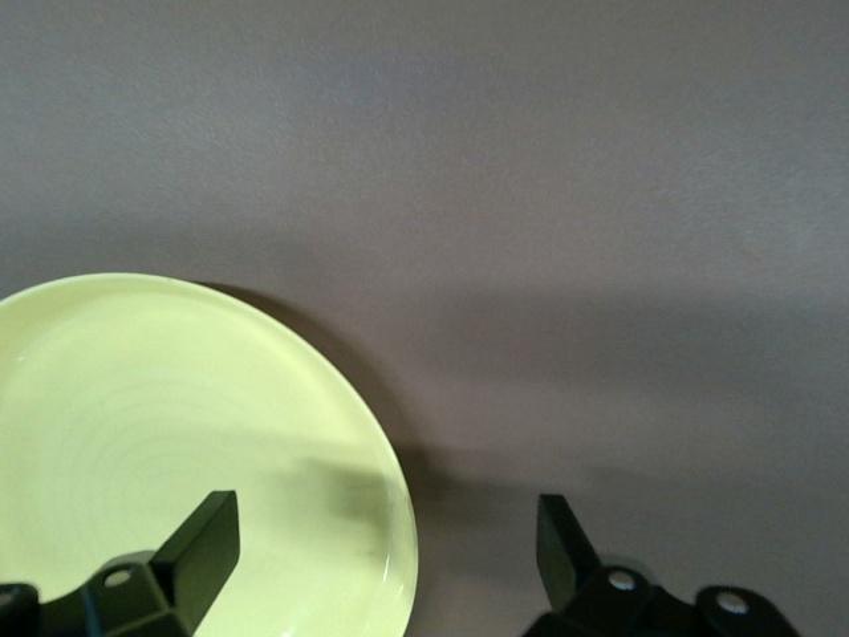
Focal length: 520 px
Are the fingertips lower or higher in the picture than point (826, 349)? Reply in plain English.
The fingertips are lower in the picture.
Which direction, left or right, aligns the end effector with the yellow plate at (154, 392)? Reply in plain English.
Aligning the TCP with the yellow plate requires a shift to the left.
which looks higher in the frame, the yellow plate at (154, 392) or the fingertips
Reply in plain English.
The yellow plate at (154, 392) is higher in the frame.
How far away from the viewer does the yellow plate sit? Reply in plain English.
The depth of the yellow plate is 7.1 inches.
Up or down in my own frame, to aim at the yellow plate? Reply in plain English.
Pointing the TCP at the yellow plate means moving it in the image up.
